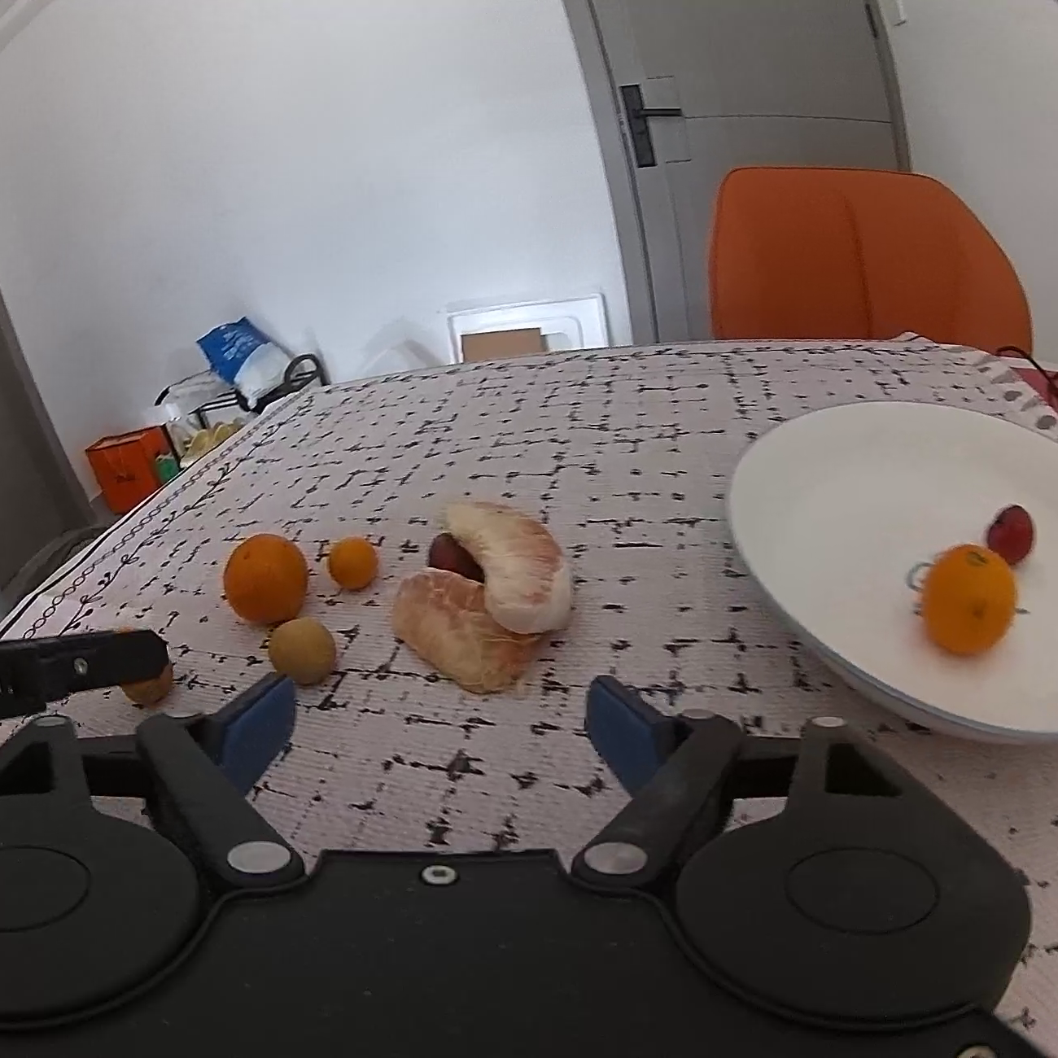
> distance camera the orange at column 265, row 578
About 26.3 centimeters.
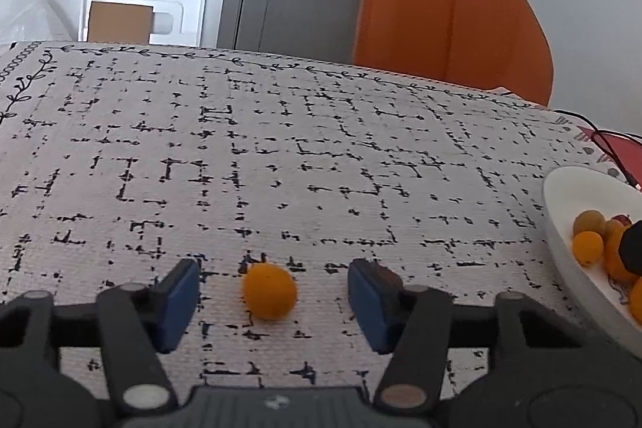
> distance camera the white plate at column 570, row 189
About 28.9 centimeters.
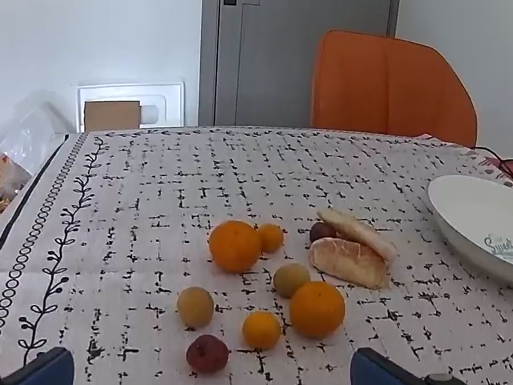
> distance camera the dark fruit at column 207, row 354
About 24.8 centimeters.
